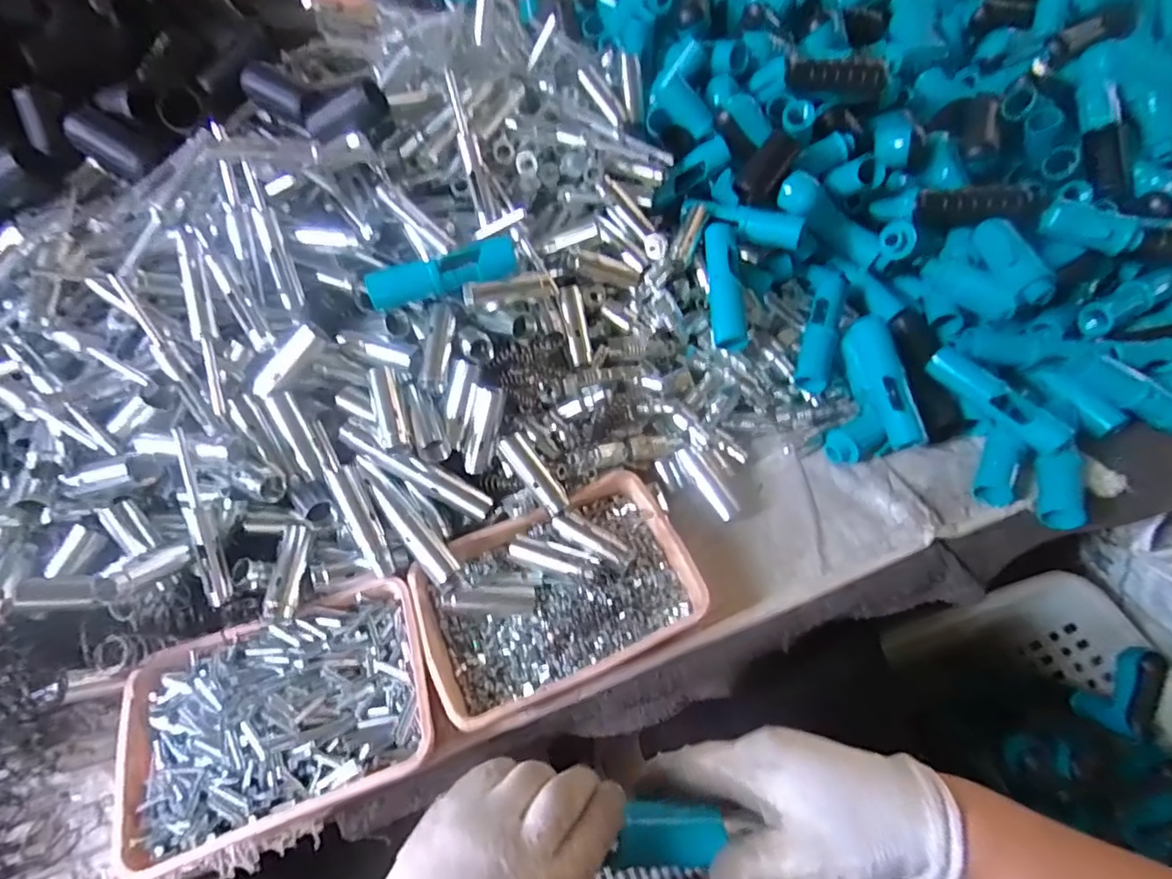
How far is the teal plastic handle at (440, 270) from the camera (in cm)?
47.6
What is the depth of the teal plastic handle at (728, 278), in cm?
54.9
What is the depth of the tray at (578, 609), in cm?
45.5
